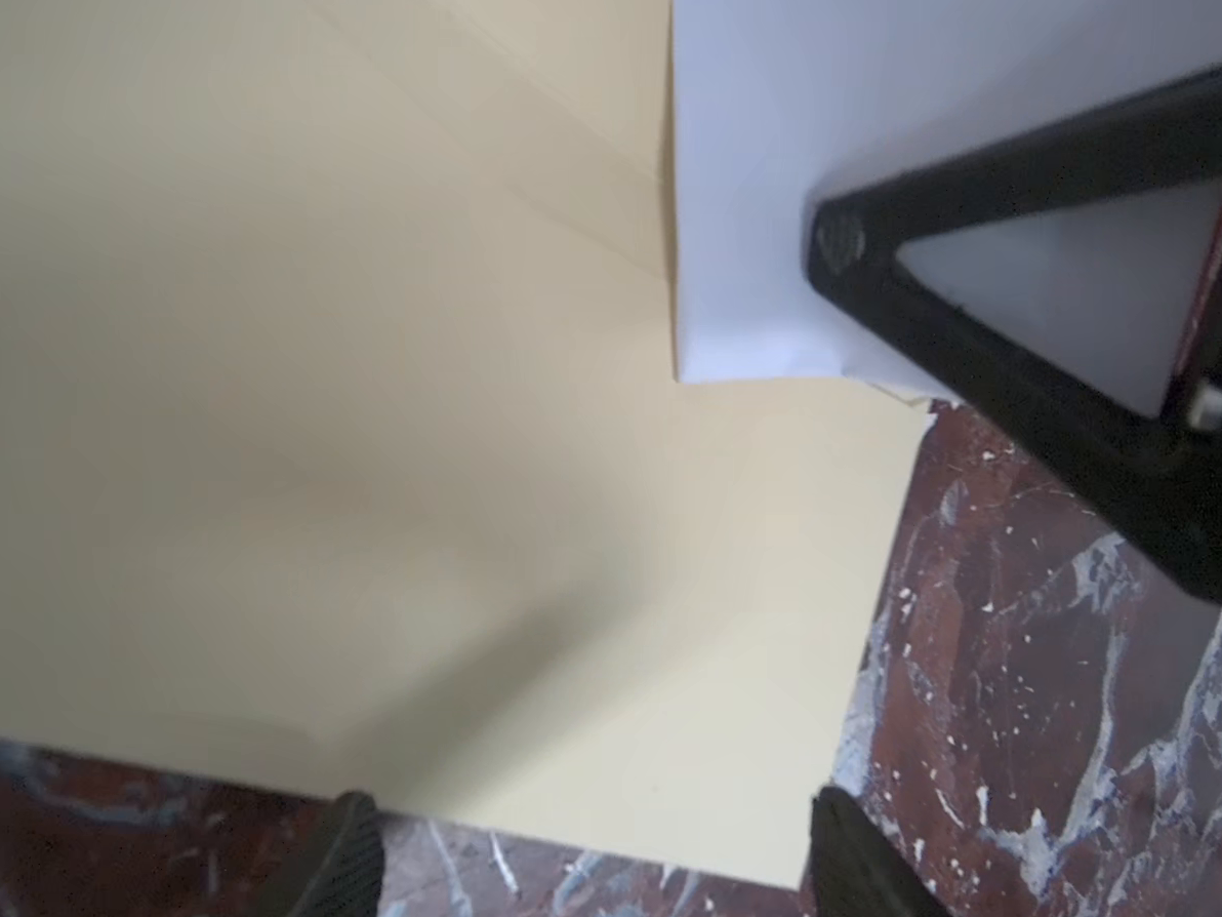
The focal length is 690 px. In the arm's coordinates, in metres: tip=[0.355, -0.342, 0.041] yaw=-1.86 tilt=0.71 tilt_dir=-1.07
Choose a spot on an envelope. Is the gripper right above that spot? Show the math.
Envelope: at (153, 355)
Spot straight below the gripper: (518, 755)
Offset right in the image: about -0.052 m
Offset up in the image: about 0.061 m
Image right, in the arm's axes = (cos(yaw), sin(yaw)) = (cos(-1.86), sin(-1.86)) = (-0.285, -0.958)
Image up, in the arm's axes = (-sin(yaw), cos(yaw)) = (0.958, -0.285)
Move = offset right * image right + offset up * image up = -0.052 * (-0.285, -0.958) + 0.061 * (0.958, -0.285) = (0.073, 0.032) m
Goal = tip + move = (0.355, -0.342) + (0.073, 0.032) = (0.428, -0.310) m
Distance to move = sqrt(0.073^2 + 0.032^2) = 0.080 m
Lined up (within 0.02 m)? 0.080 >= 0.02, so no
